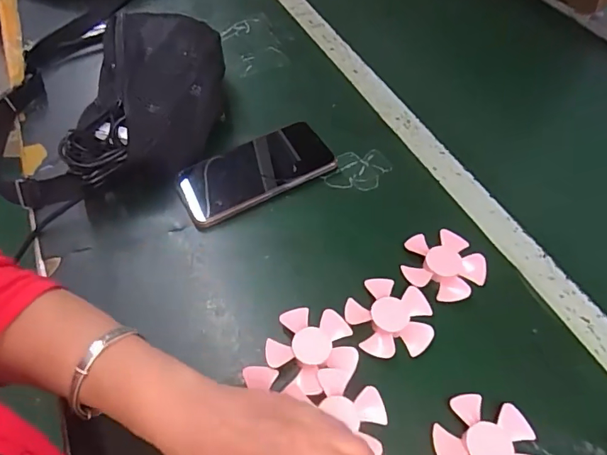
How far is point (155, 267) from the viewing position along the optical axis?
434 mm

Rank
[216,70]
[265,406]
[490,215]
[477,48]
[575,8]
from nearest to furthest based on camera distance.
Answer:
[265,406]
[490,215]
[216,70]
[575,8]
[477,48]

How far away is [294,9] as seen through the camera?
709mm

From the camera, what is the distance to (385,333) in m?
0.387

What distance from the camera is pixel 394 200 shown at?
0.478m

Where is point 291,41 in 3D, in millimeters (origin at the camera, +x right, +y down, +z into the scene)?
(-17, -259, 644)

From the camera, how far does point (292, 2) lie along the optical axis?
71.4 cm

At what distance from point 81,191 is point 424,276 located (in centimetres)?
34.8

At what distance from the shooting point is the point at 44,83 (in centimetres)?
58.1

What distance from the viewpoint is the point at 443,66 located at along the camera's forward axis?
1.069 meters

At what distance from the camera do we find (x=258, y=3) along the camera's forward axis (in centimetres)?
70.2

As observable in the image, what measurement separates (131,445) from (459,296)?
0.938 feet

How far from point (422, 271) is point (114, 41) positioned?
404 mm

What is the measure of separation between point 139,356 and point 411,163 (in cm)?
34.4

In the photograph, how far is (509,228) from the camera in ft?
1.508

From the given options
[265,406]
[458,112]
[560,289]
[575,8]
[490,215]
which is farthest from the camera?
[458,112]

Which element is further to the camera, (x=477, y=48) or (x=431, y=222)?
(x=477, y=48)

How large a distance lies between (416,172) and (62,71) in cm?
47.2

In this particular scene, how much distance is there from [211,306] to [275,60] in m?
0.361

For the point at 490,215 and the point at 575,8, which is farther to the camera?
the point at 575,8

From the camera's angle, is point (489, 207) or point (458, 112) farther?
point (458, 112)

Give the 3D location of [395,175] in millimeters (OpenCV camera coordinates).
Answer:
(99, -56, 503)

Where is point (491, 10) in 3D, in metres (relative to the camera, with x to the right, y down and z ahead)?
(0.359, -0.415, 0.900)
